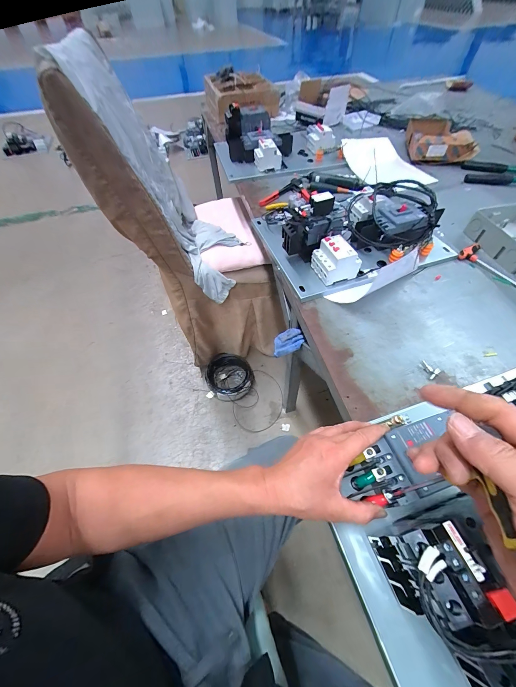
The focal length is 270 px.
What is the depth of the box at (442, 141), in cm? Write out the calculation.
Opposite edges: (405, 141), (477, 143)
True size: about 25.7 cm
Size in the image = sqrt((477 - 405)^2 + (143 - 141)^2) = 72 px
Distance from the camera = focal length * true size / size in the image = 270 * 25.7 / 72 = 96.4 cm
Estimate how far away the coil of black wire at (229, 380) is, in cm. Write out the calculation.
Opposite edges: (203, 376), (254, 376)
True size: about 21.3 cm
Size in the image = 254 - 203 = 51 px
Distance from the camera = focal length * true size / size in the image = 270 * 21.3 / 51 = 112.8 cm
